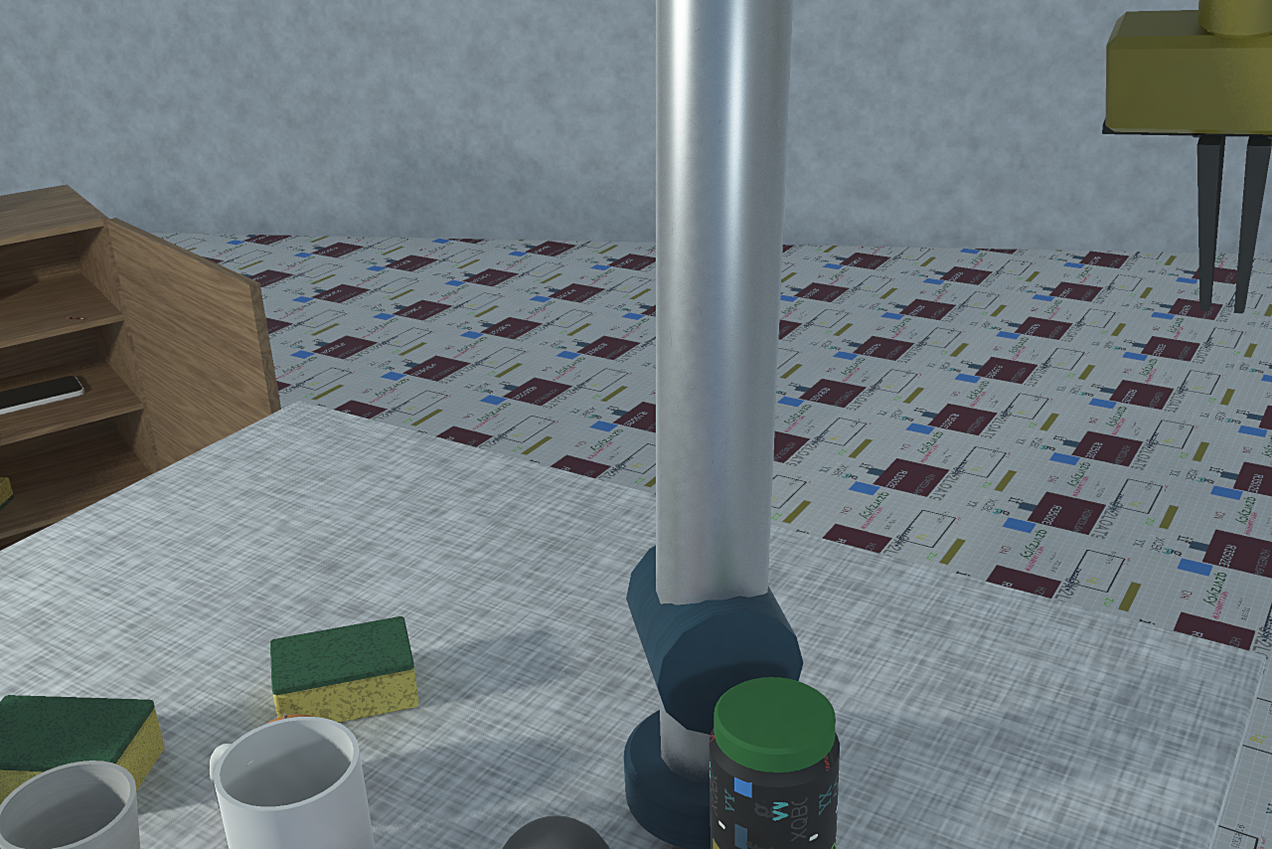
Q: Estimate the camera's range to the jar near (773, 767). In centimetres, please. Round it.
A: 63 cm
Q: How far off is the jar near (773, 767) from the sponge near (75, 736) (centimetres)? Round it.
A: 46 cm
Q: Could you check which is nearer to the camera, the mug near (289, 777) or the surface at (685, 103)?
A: the surface at (685, 103)
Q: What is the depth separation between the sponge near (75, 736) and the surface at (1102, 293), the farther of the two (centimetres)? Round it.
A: 262 cm
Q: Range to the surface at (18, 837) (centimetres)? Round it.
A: 70 cm
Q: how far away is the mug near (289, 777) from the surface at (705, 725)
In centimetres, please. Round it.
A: 24 cm
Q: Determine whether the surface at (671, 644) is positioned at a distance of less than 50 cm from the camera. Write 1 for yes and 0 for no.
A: 0
